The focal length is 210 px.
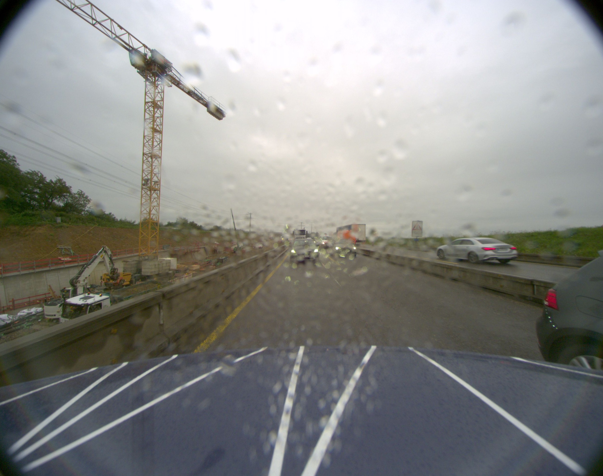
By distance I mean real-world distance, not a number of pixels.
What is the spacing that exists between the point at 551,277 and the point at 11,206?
75427 mm

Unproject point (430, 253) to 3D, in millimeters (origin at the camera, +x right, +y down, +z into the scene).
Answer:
(12271, 1235, 20276)

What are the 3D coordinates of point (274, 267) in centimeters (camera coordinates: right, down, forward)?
(-162, 155, 1227)

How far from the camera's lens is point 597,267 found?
1930 mm

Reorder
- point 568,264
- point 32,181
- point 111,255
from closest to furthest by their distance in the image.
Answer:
point 568,264 < point 111,255 < point 32,181

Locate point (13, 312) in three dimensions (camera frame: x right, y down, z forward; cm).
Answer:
(-3231, 807, 2368)

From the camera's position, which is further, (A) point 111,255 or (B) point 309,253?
(A) point 111,255

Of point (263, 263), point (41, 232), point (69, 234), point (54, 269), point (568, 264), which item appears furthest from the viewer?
point (69, 234)

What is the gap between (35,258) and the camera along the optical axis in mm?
29468

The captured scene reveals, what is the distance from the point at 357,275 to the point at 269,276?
388 cm

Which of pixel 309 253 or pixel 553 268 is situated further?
pixel 309 253

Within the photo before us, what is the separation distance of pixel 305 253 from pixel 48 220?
176 feet

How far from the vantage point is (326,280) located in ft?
27.3

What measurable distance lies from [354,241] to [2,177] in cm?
6380

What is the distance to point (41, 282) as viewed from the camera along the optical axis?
27279mm

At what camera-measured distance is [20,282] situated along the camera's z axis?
25297mm

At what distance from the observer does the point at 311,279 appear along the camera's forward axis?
8.71 metres

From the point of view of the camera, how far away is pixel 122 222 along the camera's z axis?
61388 millimetres

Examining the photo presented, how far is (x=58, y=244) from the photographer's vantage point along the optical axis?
1363 inches

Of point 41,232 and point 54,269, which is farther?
point 41,232

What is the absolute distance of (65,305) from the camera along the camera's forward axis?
1630 cm

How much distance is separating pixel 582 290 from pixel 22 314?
35.3 metres

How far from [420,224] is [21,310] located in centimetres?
4784
